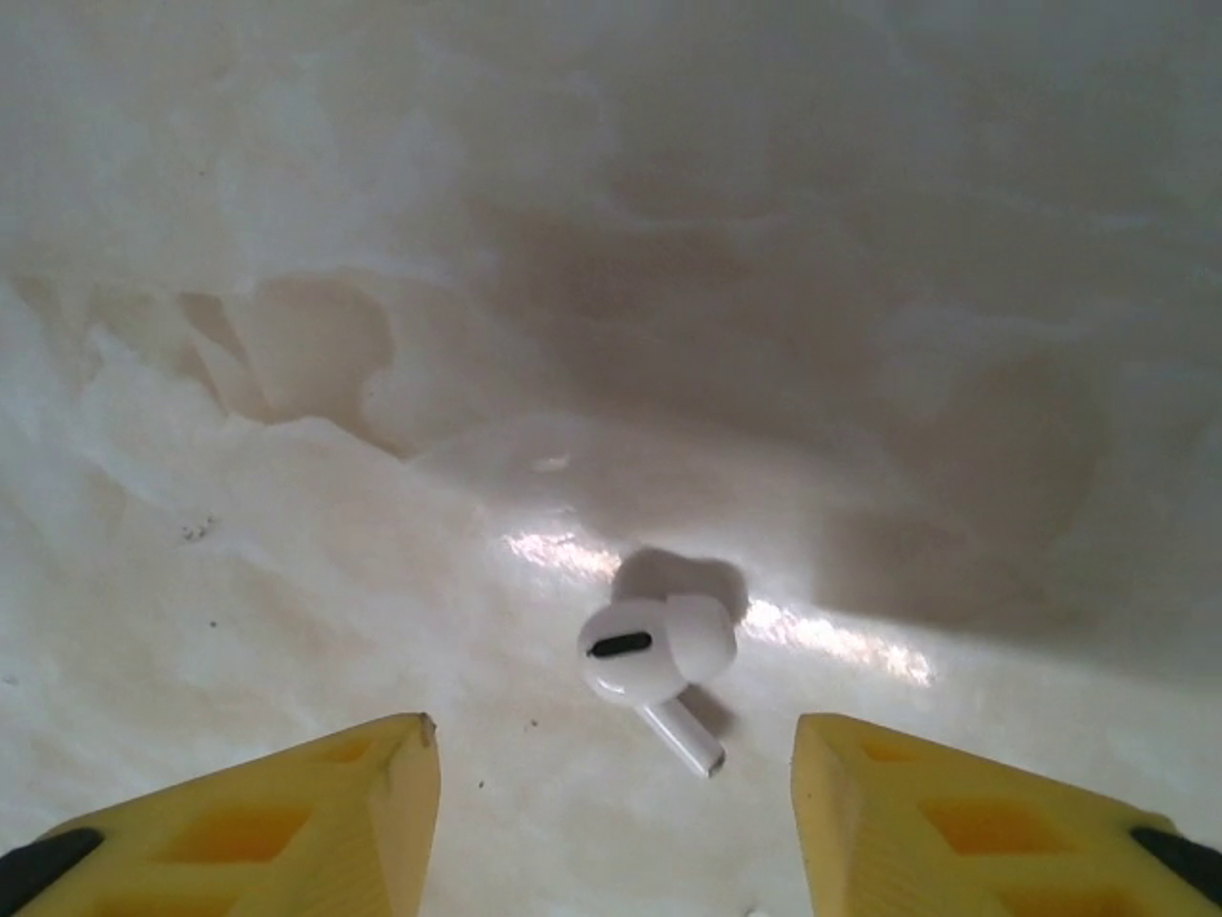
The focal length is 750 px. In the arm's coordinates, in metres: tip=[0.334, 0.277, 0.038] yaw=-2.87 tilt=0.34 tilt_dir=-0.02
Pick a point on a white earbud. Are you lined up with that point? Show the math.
White earbud: pixel (642, 648)
Spot straight below the gripper: (648, 681)
Gap right in the image ≈ -0.001 m
Gap up in the image ≈ 0.004 m
Image right, in the arm's axes = (cos(yaw), sin(yaw)) = (cos(-2.87), sin(-2.87)) = (-0.963, -0.268)
Image up, in the arm's axes = (-sin(yaw), cos(yaw)) = (0.268, -0.963)
Move = gap right · image right + gap up · image up = -0.001 · (-0.963, -0.268) + 0.004 · (0.268, -0.963) = (0.002, -0.004) m
Target = tip + move = (0.334, 0.277) + (0.002, -0.004) = (0.336, 0.273) m
Distance to move = √(0.002² + (-0.004)²) = 0.004 m
Lined up (within 0.02 m)? 0.004 < 0.02, so yes
